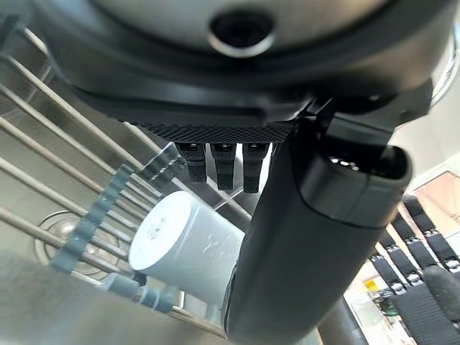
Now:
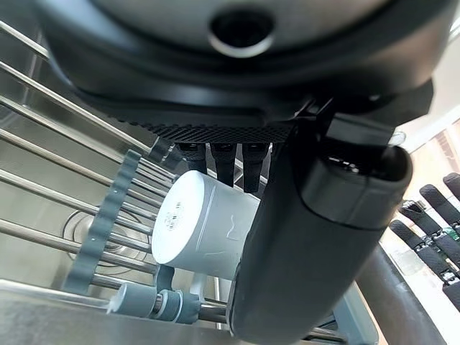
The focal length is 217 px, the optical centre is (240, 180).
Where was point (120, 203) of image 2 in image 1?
[106, 210]
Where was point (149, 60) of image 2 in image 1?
on the gripper
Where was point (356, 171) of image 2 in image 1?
on the gripper
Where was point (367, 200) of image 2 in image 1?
on the gripper
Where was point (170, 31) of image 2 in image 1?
on the gripper
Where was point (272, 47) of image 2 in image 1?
on the gripper
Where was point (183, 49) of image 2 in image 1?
on the gripper
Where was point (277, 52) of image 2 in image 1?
on the gripper
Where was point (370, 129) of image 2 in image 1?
on the gripper
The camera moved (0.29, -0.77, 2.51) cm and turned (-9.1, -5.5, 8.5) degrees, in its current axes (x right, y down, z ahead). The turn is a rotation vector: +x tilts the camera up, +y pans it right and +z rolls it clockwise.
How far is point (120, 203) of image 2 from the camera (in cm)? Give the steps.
Match in image 1: (106, 210)
Lens distortion: small
Without the rotation = (106, 210) rotated by (9.1, 5.5, -8.5) degrees = (138, 191)
Parallax in x = 138 - 120 = 18 px
Pixels from centre = 138 - 240 = -102 px
Depth = (focal length · move right - pixels from centre · move ahead) / parallax = (217 · 0.29 - (-102) · 2.51) / 18 = (62.93 - (-256.02)) / 18 = 318.95 / 18 = 17.7 cm
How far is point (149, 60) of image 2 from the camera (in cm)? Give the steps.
Match in image 1: it moves with the camera, so can't triangulate
Depth by eye ≈ 4.4 cm
